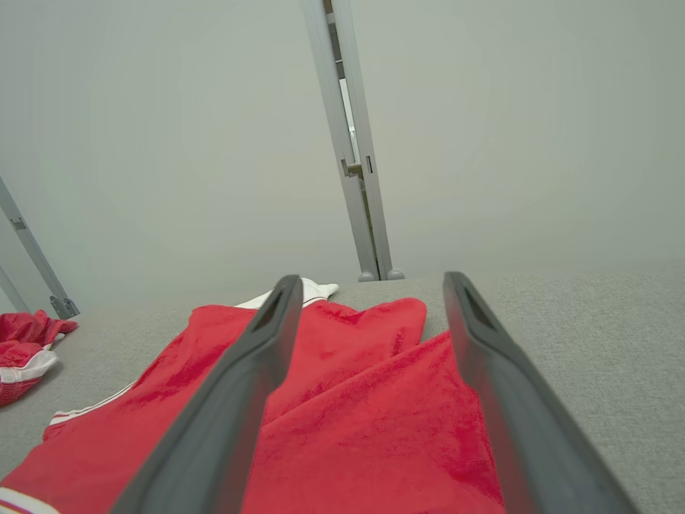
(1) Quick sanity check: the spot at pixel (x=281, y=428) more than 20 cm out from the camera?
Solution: yep
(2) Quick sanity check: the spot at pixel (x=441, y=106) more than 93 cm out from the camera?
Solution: nope
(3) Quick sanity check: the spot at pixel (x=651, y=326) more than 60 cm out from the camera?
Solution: nope
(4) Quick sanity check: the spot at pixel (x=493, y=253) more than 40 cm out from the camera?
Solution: yep
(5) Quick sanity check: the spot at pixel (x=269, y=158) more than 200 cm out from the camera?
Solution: nope
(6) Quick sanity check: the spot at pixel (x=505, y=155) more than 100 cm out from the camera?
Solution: nope
